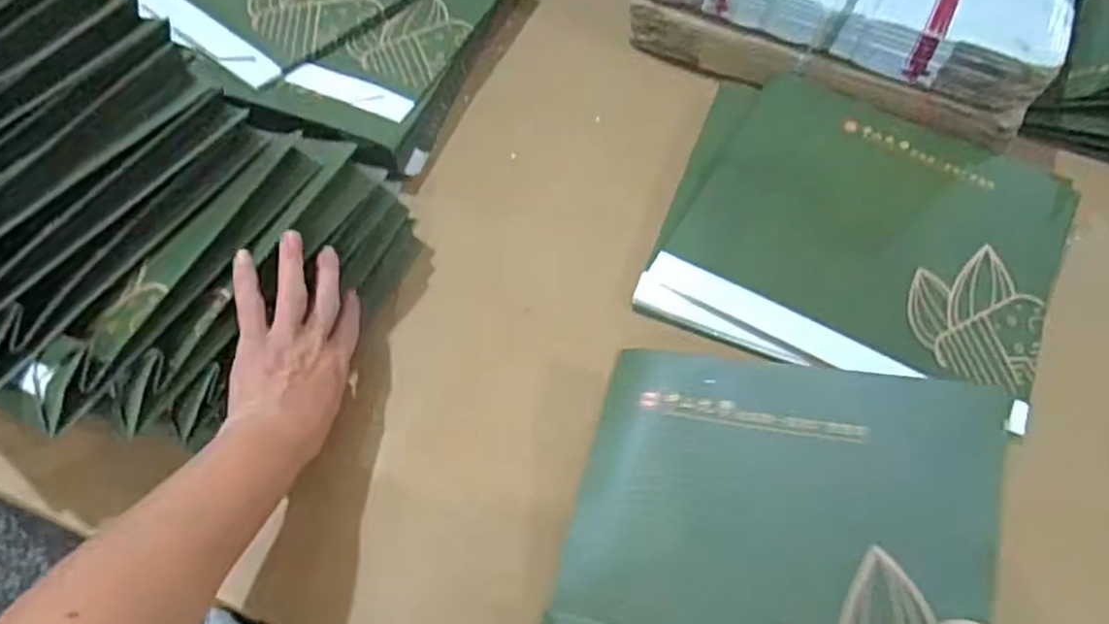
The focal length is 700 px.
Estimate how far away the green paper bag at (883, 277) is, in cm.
67.2
